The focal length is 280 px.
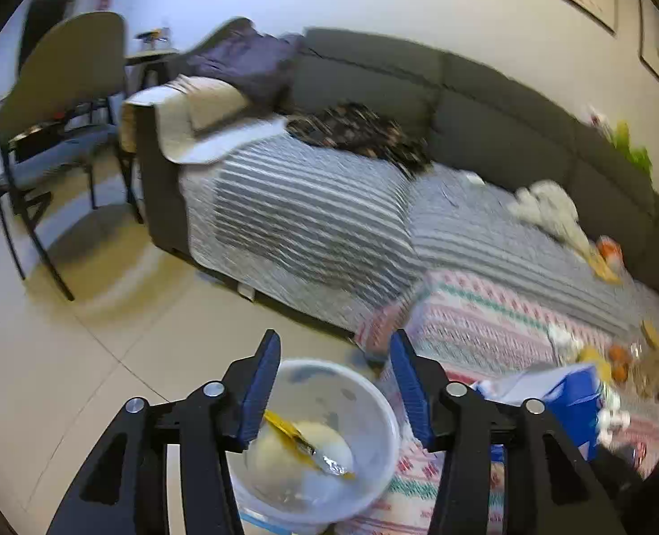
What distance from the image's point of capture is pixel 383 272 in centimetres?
51.8

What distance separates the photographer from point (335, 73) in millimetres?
808

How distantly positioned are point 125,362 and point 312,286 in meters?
0.520

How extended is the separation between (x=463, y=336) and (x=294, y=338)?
1.435 feet

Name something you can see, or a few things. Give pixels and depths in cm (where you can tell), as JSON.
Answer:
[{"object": "grey sofa", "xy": [493, 106], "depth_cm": 72.4}, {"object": "grey striped cover", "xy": [315, 209], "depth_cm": 51.5}, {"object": "grey chair", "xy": [68, 75]}, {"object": "purple garment", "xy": [247, 61], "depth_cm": 69.7}, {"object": "dark patterned cloth", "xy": [360, 128], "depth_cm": 70.5}]

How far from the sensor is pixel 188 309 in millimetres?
682

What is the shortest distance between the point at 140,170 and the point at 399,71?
903 millimetres

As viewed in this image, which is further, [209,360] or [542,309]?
[209,360]

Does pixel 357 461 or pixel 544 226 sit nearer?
pixel 357 461

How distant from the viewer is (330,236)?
525mm

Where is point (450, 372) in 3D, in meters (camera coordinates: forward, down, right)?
(0.306, 0.132, 0.152)

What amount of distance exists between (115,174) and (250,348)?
1.414 metres

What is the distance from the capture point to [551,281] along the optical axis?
1.421ft

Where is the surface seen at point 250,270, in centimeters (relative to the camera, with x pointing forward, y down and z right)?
(66.1, 0.8, -19.4)

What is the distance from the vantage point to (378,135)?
2.328 ft

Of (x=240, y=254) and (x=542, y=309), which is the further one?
(x=240, y=254)

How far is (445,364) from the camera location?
31.5cm

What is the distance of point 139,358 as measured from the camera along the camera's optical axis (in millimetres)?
543
